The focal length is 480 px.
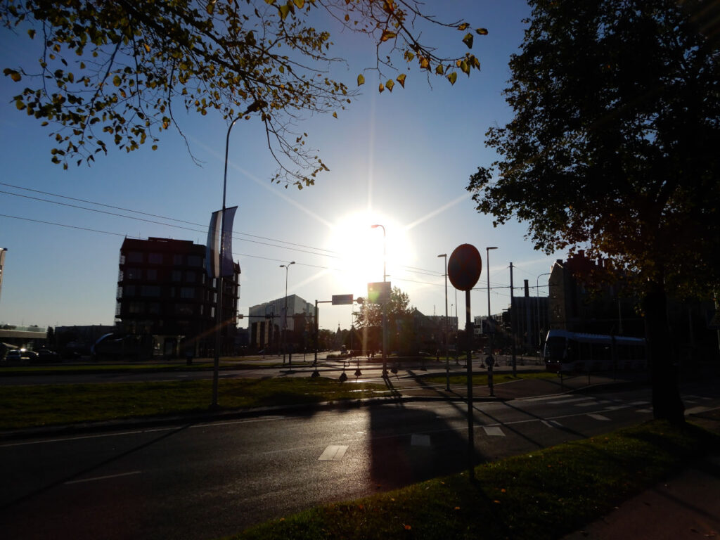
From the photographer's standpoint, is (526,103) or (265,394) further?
(265,394)

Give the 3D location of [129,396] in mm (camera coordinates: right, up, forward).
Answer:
(-7772, -4283, 16125)

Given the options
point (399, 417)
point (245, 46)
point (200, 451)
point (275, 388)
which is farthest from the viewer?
point (275, 388)

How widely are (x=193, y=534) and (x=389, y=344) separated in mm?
70975

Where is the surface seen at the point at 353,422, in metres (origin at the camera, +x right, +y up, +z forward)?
(-0.18, -4.18, 13.11)

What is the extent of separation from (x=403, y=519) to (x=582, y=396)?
20572mm

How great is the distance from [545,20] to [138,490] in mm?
13024

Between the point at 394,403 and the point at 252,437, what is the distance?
8.22 meters

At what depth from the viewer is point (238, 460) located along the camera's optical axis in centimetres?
823

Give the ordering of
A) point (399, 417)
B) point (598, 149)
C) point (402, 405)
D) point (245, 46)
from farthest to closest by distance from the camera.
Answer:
point (402, 405)
point (399, 417)
point (598, 149)
point (245, 46)

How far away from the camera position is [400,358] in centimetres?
6388

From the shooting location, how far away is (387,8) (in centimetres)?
560

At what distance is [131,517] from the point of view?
5434mm

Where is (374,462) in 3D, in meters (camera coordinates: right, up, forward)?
(0.25, -3.35, 8.31)

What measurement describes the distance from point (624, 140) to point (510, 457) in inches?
298

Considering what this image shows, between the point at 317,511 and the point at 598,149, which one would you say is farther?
the point at 598,149

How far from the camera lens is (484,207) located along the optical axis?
42.7 ft

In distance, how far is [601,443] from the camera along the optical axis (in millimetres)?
9211

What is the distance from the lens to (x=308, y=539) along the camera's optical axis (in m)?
4.23

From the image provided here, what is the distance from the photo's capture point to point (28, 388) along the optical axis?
17.5m

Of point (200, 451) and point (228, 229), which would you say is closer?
point (200, 451)

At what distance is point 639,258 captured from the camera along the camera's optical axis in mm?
11000

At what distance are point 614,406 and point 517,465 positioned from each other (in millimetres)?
13604
